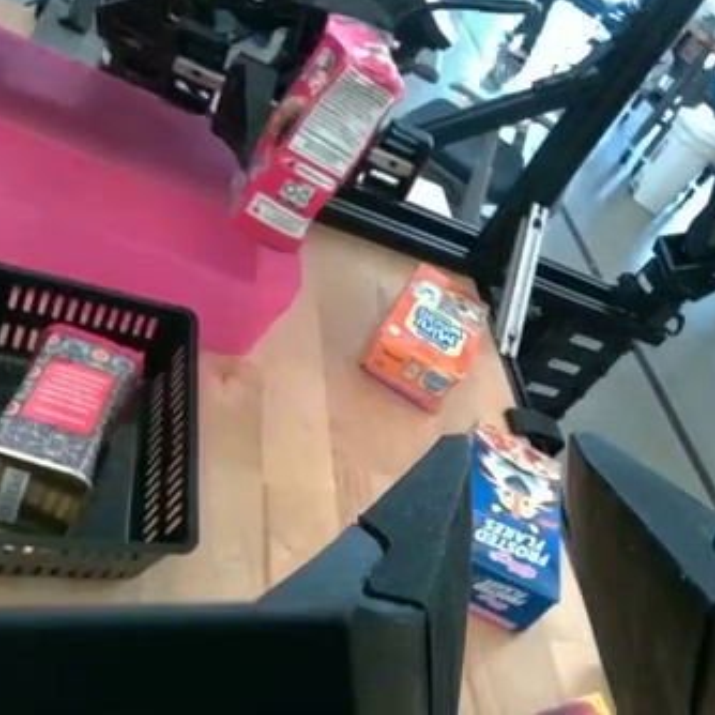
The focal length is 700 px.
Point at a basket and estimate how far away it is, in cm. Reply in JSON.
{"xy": [133, 514], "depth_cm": 34.5}
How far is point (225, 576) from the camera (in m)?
0.353
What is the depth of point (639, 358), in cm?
282.0
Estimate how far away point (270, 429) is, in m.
0.436
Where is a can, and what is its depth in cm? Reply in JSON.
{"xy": [33, 461], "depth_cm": 27.2}
